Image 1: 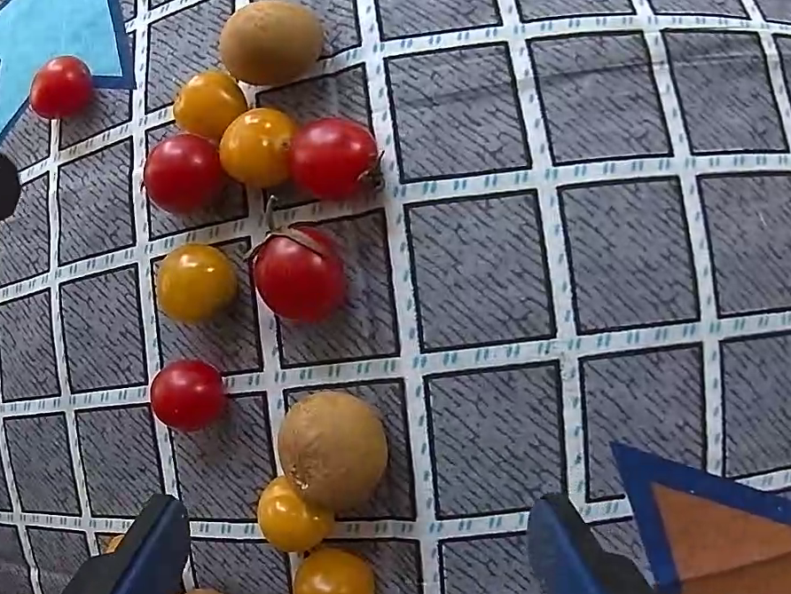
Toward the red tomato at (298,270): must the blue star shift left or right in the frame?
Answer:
right
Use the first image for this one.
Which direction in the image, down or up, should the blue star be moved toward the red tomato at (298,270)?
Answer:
down
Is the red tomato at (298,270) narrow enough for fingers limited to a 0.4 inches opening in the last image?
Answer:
no
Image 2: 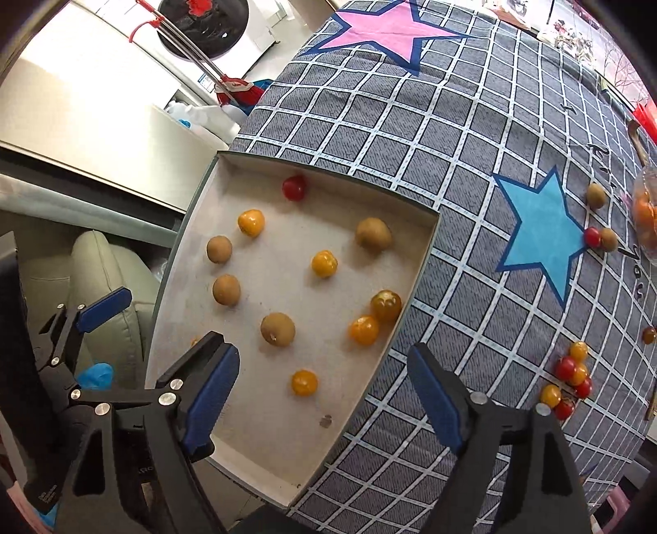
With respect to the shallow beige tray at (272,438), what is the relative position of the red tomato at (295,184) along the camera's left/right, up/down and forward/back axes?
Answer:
1.0 inches to the right; 9.2 inches up; 0.3 inches back
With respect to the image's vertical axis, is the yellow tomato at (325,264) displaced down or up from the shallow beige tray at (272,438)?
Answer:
up
